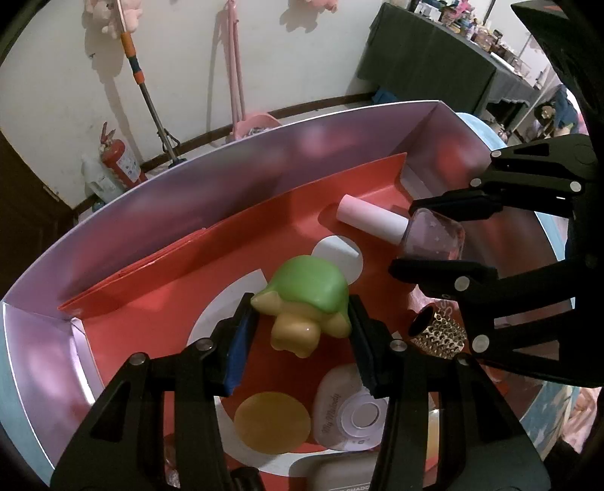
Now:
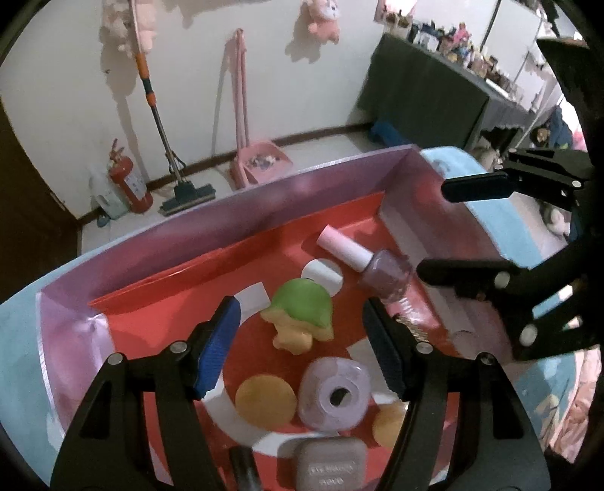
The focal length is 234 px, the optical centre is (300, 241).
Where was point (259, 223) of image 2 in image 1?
[253, 191]
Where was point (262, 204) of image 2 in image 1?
[255, 165]
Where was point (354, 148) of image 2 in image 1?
hidden
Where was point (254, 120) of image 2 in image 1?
[250, 93]
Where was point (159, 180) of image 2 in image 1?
[153, 160]
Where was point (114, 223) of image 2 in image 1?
hidden
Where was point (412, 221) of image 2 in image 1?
[438, 190]
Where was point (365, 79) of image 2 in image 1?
[365, 49]
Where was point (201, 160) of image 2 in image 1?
[196, 137]
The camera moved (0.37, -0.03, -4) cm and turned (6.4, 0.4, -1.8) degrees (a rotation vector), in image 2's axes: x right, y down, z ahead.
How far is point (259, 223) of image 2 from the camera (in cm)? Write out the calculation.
Match in image 1: (253, 191)
Lens distortion: small
Corrected for the turn = (253, 191) rotated by (-6.4, -0.4, 1.8) degrees = (253, 216)
Shift in y = 216 - 223 = -7 px, too small to triangulate
Depth ≈ 15.5 cm
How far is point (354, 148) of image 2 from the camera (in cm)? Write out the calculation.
Match in image 1: hidden, so can't triangulate
Depth ≈ 138.4 cm
